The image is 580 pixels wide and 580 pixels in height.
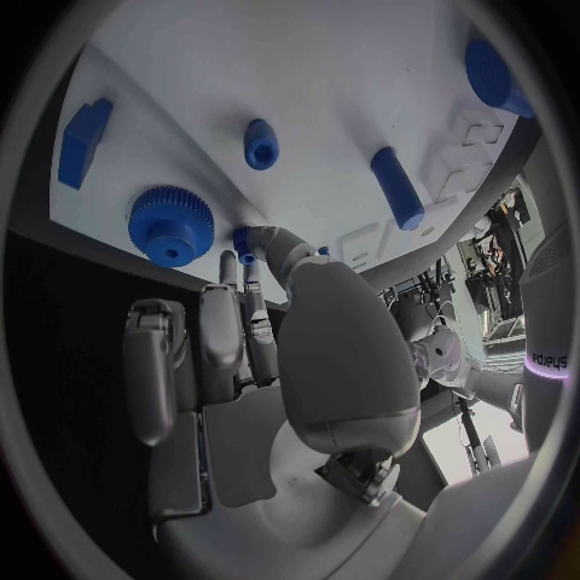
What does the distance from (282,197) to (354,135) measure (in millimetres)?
51

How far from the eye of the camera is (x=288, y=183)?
0.281 feet

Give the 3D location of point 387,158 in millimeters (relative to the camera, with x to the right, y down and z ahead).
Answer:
(56, -58, 68)

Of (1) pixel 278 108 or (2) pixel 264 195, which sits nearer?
(1) pixel 278 108

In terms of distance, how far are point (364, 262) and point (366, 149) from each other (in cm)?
20.0

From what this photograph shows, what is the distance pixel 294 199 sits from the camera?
100mm

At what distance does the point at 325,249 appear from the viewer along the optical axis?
0.610 ft

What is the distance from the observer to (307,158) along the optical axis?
0.240 feet

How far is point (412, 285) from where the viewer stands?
1.211 meters

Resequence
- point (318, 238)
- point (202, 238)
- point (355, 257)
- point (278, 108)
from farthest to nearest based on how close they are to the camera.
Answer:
point (355, 257)
point (318, 238)
point (202, 238)
point (278, 108)

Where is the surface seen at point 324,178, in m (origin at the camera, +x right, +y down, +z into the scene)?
(0.023, -0.053, 0.087)

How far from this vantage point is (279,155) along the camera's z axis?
68mm

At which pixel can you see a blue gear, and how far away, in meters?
(170, 224), 0.081 meters

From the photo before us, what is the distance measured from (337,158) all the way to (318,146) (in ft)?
0.048

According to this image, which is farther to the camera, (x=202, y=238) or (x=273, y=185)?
(x=202, y=238)

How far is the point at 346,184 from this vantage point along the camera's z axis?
94mm

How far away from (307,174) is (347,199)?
0.044 metres

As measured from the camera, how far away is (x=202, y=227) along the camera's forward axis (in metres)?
0.096
